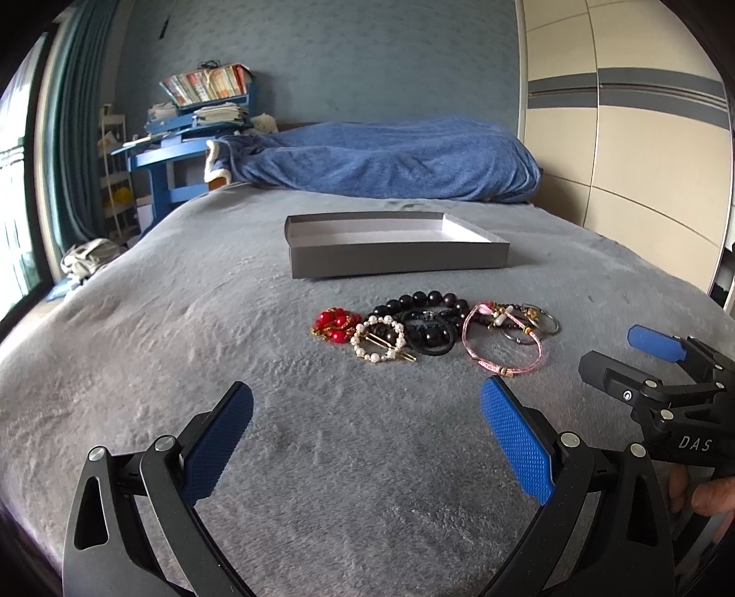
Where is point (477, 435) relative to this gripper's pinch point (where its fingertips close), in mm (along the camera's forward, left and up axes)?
(6, -61, -38)

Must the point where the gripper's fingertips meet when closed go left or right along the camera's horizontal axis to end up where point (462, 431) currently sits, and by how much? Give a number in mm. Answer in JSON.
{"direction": "right", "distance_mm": 53}

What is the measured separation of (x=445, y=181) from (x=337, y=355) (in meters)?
1.010

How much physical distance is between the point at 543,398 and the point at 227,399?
0.603ft

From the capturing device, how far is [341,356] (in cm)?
19.9

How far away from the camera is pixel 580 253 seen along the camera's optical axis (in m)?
0.487

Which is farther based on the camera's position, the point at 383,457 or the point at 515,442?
the point at 383,457

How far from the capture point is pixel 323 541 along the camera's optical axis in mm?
84

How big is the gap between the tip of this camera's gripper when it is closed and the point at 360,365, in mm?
61

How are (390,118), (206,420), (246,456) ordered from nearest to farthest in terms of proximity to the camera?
(206,420) → (246,456) → (390,118)

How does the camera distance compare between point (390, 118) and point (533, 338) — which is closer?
point (533, 338)

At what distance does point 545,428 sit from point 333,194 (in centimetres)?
101.5

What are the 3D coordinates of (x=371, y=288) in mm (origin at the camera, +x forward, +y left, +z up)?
(295, -4, 16)

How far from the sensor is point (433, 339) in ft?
0.691

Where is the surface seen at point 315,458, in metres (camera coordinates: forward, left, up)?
(0.124, 0.026, -0.077)

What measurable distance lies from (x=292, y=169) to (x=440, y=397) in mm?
1062

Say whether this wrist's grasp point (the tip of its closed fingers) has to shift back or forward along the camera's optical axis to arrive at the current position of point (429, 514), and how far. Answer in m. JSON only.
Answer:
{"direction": "back", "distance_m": 0.034}

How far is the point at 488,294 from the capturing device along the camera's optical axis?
29.7cm

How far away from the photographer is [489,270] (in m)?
0.359

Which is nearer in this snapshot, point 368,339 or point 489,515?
point 489,515

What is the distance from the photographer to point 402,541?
0.084 meters

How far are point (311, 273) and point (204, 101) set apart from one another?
1783 millimetres

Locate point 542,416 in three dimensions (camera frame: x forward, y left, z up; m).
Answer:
(0.076, -0.058, -0.038)

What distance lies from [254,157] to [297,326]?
1.026m

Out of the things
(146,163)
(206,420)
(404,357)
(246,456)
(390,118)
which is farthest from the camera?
(390,118)

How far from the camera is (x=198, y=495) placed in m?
0.056

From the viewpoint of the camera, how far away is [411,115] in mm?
1596
